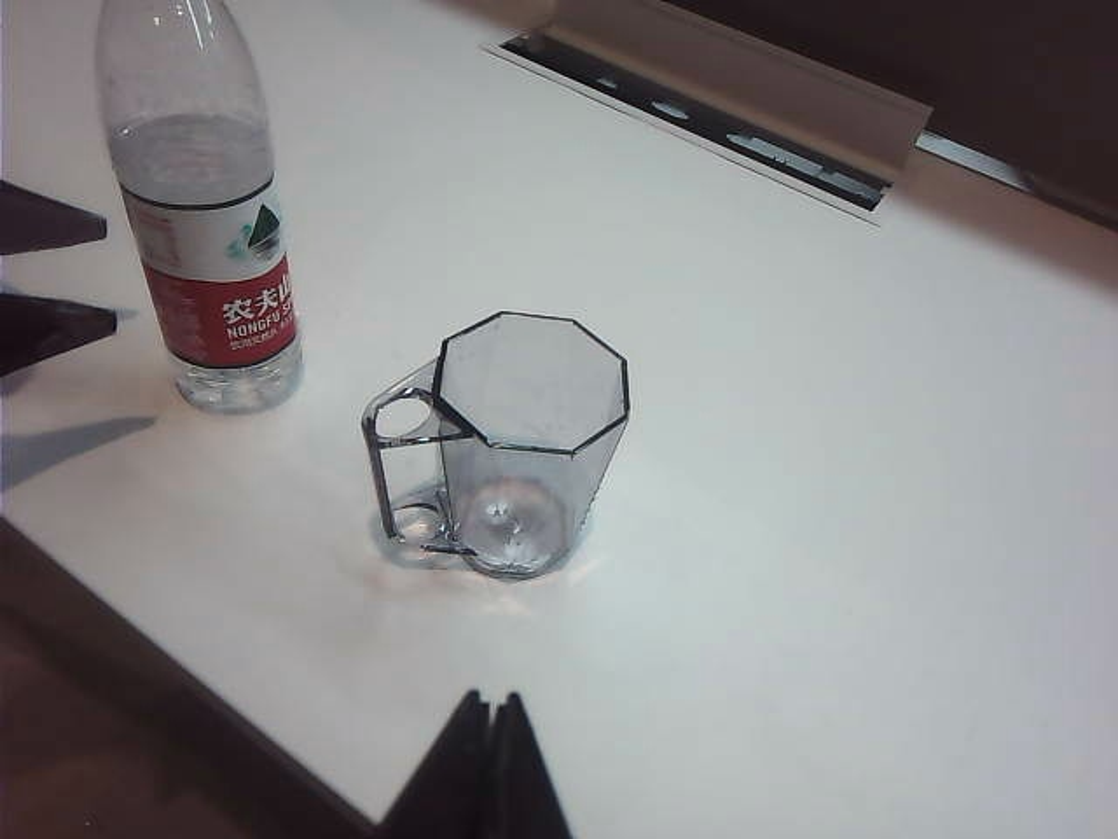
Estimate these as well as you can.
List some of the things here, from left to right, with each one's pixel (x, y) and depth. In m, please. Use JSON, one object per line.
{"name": "clear plastic water bottle", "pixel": [184, 116], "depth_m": 0.301}
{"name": "clear plastic mug", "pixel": [528, 416], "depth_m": 0.364}

